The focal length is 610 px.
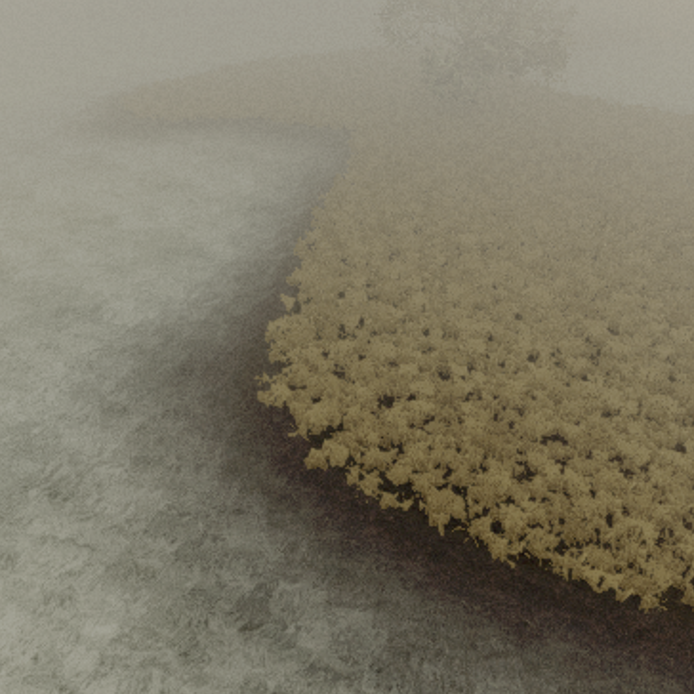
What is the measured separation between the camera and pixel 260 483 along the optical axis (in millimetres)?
13955

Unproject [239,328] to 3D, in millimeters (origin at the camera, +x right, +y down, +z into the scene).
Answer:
(-3355, -639, 18553)

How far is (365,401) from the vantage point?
15.9 meters

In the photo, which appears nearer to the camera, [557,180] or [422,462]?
[422,462]

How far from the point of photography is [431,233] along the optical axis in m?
23.8

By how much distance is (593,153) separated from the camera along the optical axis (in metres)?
32.2

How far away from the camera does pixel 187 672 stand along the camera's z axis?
10.9 meters

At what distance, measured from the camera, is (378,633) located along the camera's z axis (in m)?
11.6

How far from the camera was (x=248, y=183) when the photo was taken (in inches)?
1116

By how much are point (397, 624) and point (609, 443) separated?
21.9 ft

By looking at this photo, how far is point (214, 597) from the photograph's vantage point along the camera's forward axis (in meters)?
11.9

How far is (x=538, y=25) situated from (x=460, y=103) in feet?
26.9

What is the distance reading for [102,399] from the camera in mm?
15812

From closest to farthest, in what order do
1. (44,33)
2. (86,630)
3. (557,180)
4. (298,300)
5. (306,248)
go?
(86,630)
(298,300)
(306,248)
(557,180)
(44,33)

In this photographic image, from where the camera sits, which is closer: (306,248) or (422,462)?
(422,462)

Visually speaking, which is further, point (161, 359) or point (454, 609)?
point (161, 359)

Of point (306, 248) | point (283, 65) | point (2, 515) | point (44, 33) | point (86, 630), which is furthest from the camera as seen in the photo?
point (44, 33)

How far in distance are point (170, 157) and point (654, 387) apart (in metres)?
25.1

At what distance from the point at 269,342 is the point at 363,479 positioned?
557 cm
